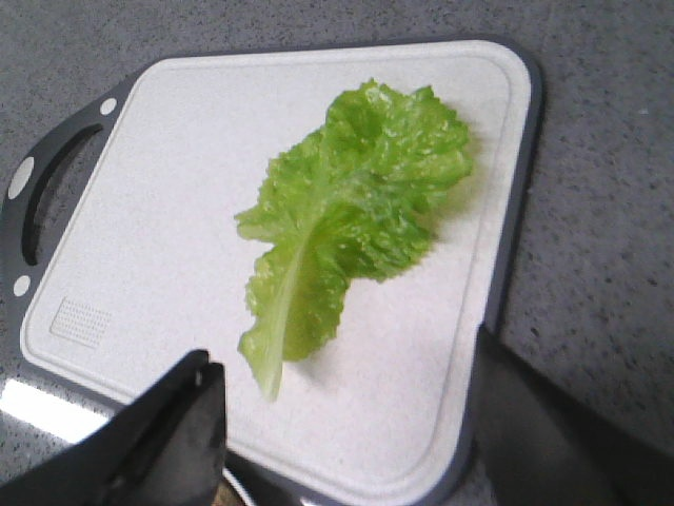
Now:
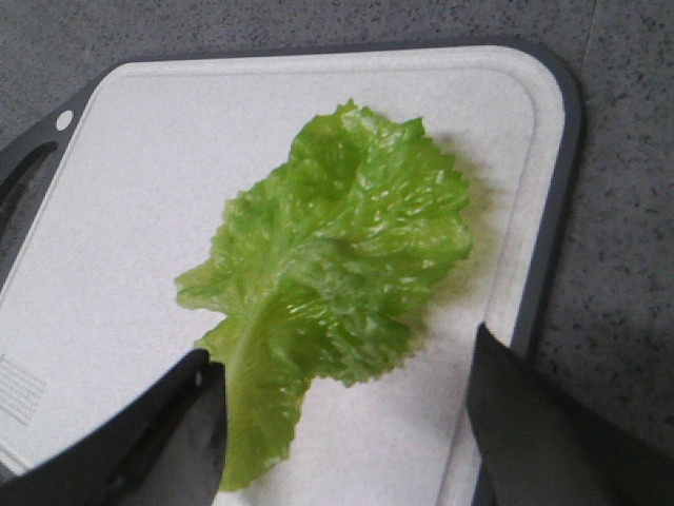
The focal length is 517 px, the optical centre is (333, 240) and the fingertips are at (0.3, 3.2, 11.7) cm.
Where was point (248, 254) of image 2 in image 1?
[291, 197]
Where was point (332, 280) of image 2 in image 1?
[372, 196]
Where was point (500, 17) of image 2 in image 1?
[481, 21]
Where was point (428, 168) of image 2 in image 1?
[437, 119]
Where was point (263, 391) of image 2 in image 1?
[314, 291]
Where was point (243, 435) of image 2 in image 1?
[300, 322]
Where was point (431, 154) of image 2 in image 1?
[439, 109]
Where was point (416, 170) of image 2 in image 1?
[428, 121]
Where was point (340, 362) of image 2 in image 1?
[373, 266]
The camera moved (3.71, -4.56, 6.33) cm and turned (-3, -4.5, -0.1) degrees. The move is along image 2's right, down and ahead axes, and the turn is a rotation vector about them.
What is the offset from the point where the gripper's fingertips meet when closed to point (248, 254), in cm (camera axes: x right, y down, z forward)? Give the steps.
Match in image 1: (291, 197)
Lens distortion: small
Without the rotation = (291, 197) rotated by (3, 4.5, 0.1) degrees = (332, 170)
Parallax in x = 332 − 248 = 84 px
Pixels from centre = 332 − 333 = -1 px
Depth = (focal length × move right − pixels from centre × move ahead) ÷ parallax = (517 × 3.71 − (-1) × 6.33) ÷ 84 = (1918.07 − (-6.33)) ÷ 84 = 1924.4 ÷ 84 = 22.9 cm
Right of the camera = (x − centre x) × depth ÷ focal length = (248 − 333) × 22.9 ÷ 517 = -3.8 cm
Down from the camera = (y − centre y) × depth ÷ focal length = (254 − 240) × 22.9 ÷ 517 = 0.6 cm
From the fingertips = (right, down, depth) − fingertips = (-3.8, 0.6, 22.9) − (0.3, 3.2, 11.7) = (-4.1, -2.6, 11.2) cm
Between the fingers? no
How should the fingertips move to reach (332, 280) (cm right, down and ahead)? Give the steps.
Match in image 1: (372, 196)
Lens distortion: small
Without the rotation = (372, 196) rotated by (3, 4.5, 0.1) degrees = (414, 168)
Parallax in y = 168 − 280 = -112 px
Pixels from centre = 168 − 240 = -72 px
Depth = (focal length × move down − pixels from centre × move ahead) ÷ parallax = (517 × (-4.56) − (-72) × 6.33) ÷ (-112) = (-2357.52 − (-455.76)) ÷ (-112) = -1901.76 ÷ (-112) = 17.0 cm
Right of the camera = (x − centre x) × depth ÷ focal length = (332 − 333) × 17.0 ÷ 517 = 0.0 cm
Down from the camera = (y − centre y) × depth ÷ focal length = (280 − 240) × 17.0 ÷ 517 = 1.3 cm
From the fingertips = (right, down, depth) − fingertips = (0.0, 1.3, 17.0) − (0.3, 3.2, 11.7) = (-0.3, -1.9, 5.3) cm
Between the fingers? no
